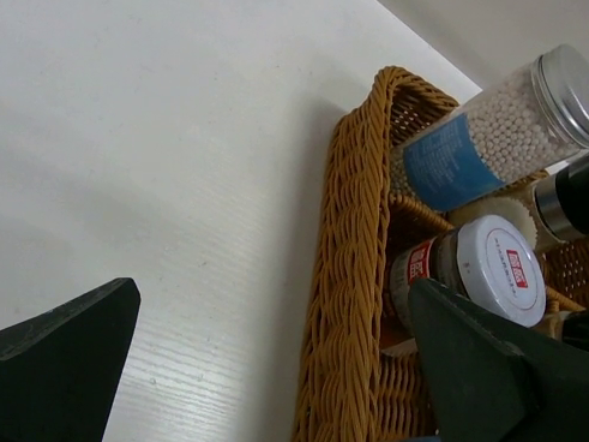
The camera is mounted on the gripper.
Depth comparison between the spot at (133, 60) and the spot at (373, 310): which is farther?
the spot at (133, 60)

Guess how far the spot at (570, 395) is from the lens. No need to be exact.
0.06 metres

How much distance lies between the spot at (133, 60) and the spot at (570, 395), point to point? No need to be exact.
0.29 metres

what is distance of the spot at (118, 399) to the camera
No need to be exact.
0.20 metres

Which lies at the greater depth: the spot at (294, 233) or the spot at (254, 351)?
the spot at (294, 233)

